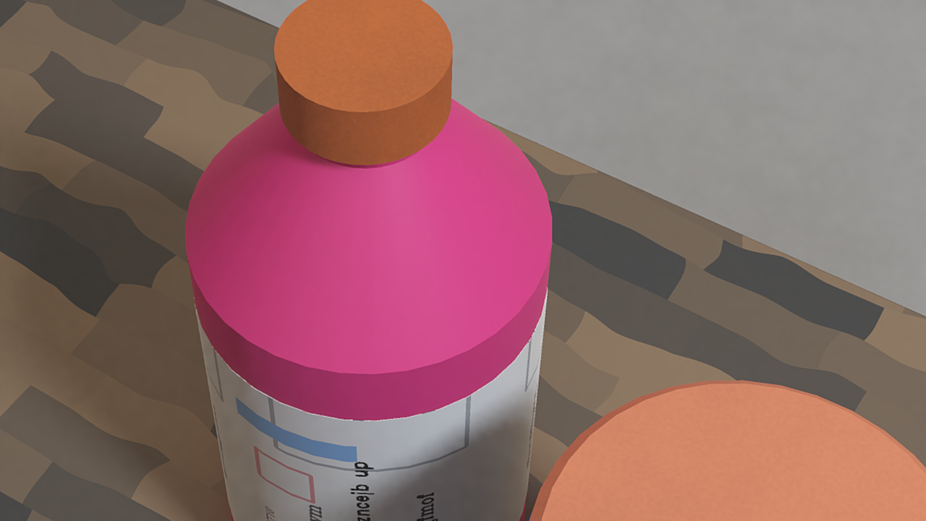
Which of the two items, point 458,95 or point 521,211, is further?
point 458,95

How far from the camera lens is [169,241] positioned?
45.4 centimetres

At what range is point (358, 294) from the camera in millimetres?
297

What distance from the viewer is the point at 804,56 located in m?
1.772

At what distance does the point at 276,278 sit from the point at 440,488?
63 mm

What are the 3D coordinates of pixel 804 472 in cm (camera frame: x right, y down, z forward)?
(5.5, 3.4, 27.4)

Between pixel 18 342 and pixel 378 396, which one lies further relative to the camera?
pixel 18 342

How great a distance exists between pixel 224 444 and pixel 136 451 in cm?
6.7

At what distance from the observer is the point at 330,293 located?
11.71 inches

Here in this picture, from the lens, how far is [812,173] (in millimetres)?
1673

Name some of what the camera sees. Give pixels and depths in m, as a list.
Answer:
- bottle (370, 284): 0.297 m

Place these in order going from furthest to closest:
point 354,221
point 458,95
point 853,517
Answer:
1. point 458,95
2. point 354,221
3. point 853,517

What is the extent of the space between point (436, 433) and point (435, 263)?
39 mm

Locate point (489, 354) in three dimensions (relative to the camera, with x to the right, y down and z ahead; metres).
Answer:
(0.005, 0.017, 0.311)

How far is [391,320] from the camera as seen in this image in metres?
0.299

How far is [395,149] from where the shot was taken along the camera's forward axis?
28.6cm

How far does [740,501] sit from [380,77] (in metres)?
0.090

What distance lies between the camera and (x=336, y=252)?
0.295m
